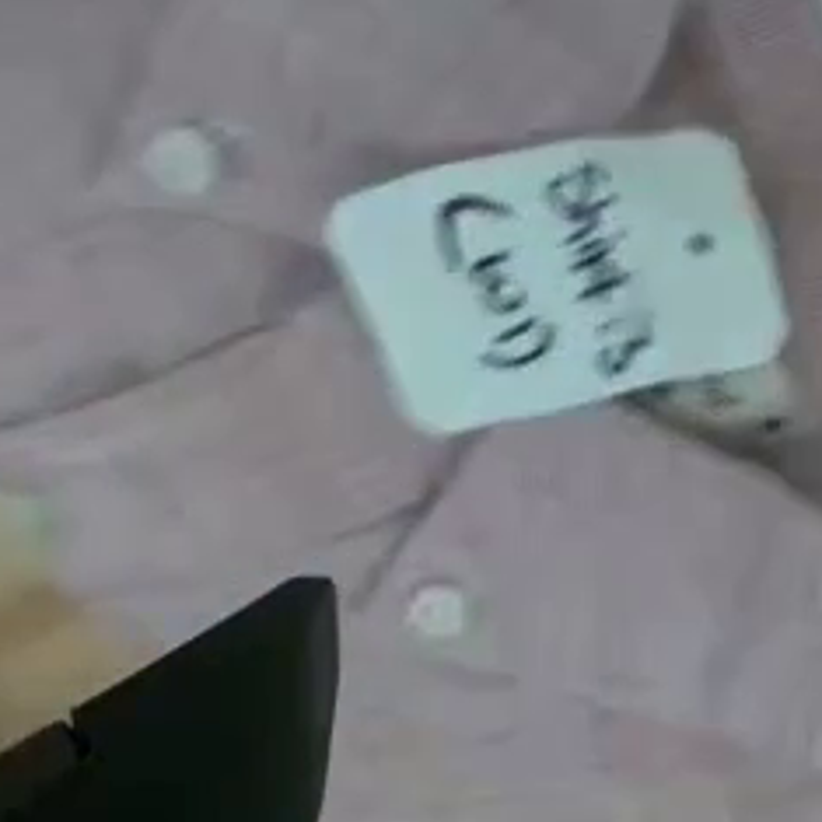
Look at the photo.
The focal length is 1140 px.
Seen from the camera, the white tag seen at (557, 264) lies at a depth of 0.132 m.
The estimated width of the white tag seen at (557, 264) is 0.032 m.
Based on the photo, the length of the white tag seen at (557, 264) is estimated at 0.048 m.
